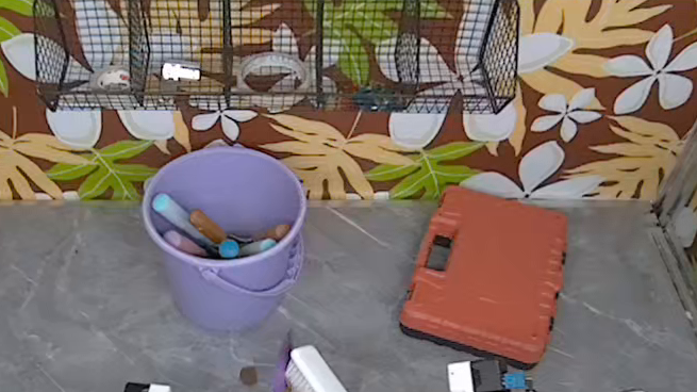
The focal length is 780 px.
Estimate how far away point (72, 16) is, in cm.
99.7
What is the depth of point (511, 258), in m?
1.091
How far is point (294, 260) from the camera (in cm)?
104.7
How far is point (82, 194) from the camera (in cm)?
125.3
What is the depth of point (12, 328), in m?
1.084
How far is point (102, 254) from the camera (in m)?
1.176
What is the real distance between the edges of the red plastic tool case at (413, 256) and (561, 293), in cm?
20.5
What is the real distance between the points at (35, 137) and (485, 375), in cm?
77.9
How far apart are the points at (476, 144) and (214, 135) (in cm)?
39.4
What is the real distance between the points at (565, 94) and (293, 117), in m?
0.386
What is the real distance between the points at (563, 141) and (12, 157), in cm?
83.6
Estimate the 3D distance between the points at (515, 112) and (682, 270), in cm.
36.7
